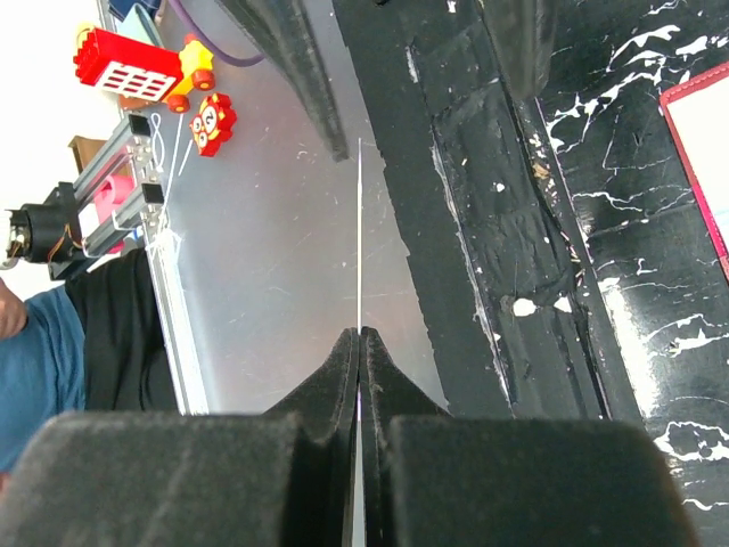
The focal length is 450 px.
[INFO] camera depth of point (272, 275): 505 mm
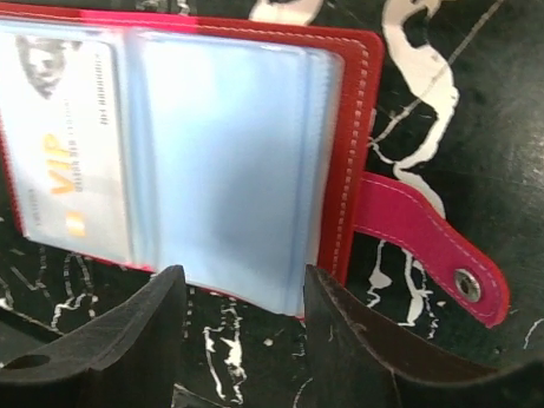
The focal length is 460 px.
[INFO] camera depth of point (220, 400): 223 mm
